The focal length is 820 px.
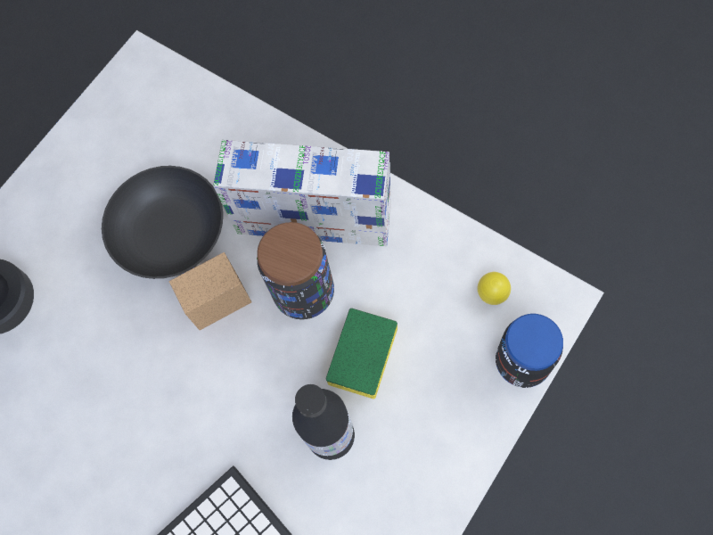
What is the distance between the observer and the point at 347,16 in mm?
1984

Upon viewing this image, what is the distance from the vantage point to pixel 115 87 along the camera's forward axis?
1.212m

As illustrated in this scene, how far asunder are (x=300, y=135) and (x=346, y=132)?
721 mm

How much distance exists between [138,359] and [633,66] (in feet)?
4.493

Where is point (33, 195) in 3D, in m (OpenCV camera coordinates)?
(-0.457, -0.101, 1.157)

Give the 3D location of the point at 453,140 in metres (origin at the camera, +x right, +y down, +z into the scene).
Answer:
(0.219, -0.287, 1.851)

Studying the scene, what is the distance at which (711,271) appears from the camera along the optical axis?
5.610 feet

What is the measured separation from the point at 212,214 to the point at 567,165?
3.205ft

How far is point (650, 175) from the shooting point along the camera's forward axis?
70.61 inches

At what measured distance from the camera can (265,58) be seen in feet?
6.419

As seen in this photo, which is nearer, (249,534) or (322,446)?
(322,446)

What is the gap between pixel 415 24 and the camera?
77.36 inches

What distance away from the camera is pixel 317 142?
1.161m

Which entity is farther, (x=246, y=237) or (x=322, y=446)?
(x=246, y=237)

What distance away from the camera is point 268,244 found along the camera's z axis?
3.130ft

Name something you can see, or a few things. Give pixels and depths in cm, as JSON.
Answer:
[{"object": "jar", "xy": [529, 350], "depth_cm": 93.8}, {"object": "ball", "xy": [494, 288], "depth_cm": 102.7}, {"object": "box", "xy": [209, 292], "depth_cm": 100.9}]

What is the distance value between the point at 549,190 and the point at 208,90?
0.878m
